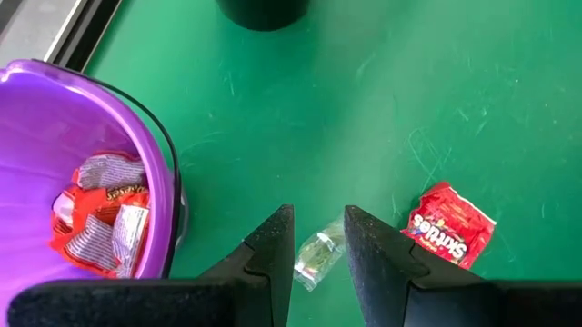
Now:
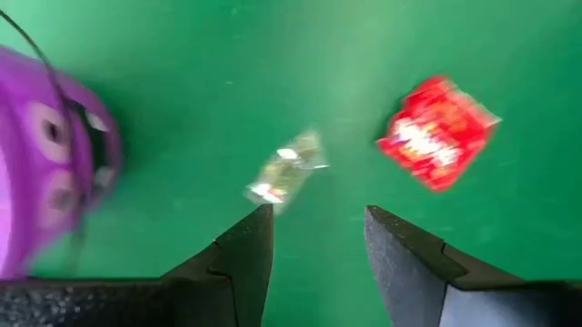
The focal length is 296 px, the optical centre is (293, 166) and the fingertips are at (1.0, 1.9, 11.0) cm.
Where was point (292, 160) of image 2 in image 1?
[325, 243]
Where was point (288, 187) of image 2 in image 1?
[320, 266]
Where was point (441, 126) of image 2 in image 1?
[451, 223]
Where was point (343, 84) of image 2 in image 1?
[369, 183]
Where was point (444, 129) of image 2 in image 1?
[453, 225]
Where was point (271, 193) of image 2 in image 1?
[305, 270]
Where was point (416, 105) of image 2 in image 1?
[430, 204]
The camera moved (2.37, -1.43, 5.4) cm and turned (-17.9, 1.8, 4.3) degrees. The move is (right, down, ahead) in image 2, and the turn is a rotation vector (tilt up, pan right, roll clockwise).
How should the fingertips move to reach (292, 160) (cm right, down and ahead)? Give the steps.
In image 1: (325, 243)
Lens distortion: small
Corrected for the turn = (325, 243) rotated by (17.9, -1.8, -4.3) degrees = (317, 147)
Shift in x = 317 - 292 = 25 px
Pixels from centre = 317 - 293 = 24 px
Depth = (focal length * move right - pixels from centre * move ahead) / shift = (296 * 2.37 - 24 * 5.4) / 25 = (701.52 - 129.6) / 25 = 571.92 / 25 = 22.9 cm
Right of the camera = (x - centre x) * depth / focal length = (292 - 293) * 22.9 / 296 = -0.1 cm
Down from the camera = (y - centre y) * depth / focal length = (160 - 166) * 22.9 / 296 = -0.5 cm
Offset = (right, down, depth) - fingertips = (-0.1, -0.5, 22.9) - (1.0, 1.9, 11.0) = (-1.1, -2.4, 11.9) cm
If I closed now, would that point be between the fingertips? no
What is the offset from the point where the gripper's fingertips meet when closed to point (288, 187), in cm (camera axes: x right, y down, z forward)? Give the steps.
In image 1: (320, 266)
Lens distortion: small
Corrected for the turn = (320, 266) rotated by (17.9, -1.8, -4.3) degrees = (313, 168)
Shift in x = 313 - 288 = 25 px
Pixels from centre = 313 - 293 = 20 px
Depth = (focal length * move right - pixels from centre * move ahead) / shift = (296 * 2.37 - 20 * 5.4) / 25 = (701.52 - 108) / 25 = 593.52 / 25 = 23.7 cm
Right of the camera = (x - centre x) * depth / focal length = (288 - 293) * 23.7 / 296 = -0.4 cm
Down from the camera = (y - centre y) * depth / focal length = (187 - 166) * 23.7 / 296 = 1.7 cm
Offset = (right, down, depth) - fingertips = (-0.4, 1.7, 23.7) - (1.0, 1.9, 11.0) = (-1.4, -0.2, 12.7) cm
If I closed now, would that point be between the fingertips? no
